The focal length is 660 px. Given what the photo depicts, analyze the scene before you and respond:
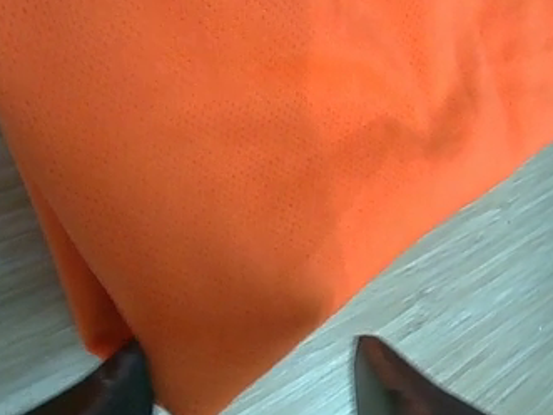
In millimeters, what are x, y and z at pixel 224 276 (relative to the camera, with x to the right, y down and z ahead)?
(-11, 15, 141)

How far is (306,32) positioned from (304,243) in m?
0.047

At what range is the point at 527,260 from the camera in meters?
0.287

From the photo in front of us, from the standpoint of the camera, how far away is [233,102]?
140 millimetres

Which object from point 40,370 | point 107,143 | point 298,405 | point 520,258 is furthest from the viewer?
point 520,258

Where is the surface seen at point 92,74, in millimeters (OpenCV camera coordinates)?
(-33, -24, 120)

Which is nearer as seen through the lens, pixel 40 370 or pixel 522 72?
pixel 40 370

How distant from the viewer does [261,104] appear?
145 millimetres

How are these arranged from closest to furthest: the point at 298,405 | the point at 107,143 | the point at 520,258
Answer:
the point at 107,143 → the point at 298,405 → the point at 520,258

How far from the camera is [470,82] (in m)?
0.193

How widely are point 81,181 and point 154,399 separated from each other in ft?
0.168

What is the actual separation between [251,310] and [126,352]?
30 mm

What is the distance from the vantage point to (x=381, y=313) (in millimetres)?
226

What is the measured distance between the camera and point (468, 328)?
269 millimetres

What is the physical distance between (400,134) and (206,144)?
0.201 ft

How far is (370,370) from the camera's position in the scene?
12.1 cm

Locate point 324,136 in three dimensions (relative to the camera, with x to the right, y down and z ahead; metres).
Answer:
(0.011, -0.017, 0.158)

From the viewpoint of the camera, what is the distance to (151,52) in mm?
127

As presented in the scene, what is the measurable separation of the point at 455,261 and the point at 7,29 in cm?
18.4

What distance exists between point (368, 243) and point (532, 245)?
0.475ft

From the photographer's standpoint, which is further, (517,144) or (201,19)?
(517,144)

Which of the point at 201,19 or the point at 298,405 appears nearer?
the point at 201,19

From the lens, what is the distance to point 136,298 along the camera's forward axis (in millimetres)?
133
